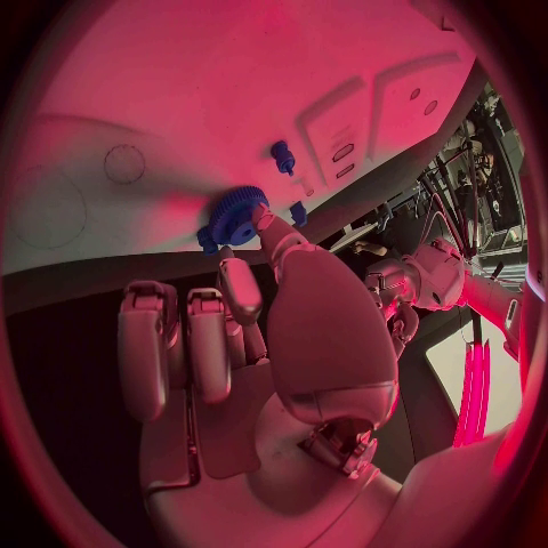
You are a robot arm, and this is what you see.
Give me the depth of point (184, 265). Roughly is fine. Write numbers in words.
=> two hundred sixteen millimetres
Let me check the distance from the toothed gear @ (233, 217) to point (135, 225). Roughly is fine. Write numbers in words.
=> eighty-two millimetres
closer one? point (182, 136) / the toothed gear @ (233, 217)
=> point (182, 136)
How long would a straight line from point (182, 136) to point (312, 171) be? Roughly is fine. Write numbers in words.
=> one hundred twenty-seven millimetres
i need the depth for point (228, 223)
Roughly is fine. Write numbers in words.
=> one hundred thirty millimetres
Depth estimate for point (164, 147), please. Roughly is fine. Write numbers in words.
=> sixty millimetres
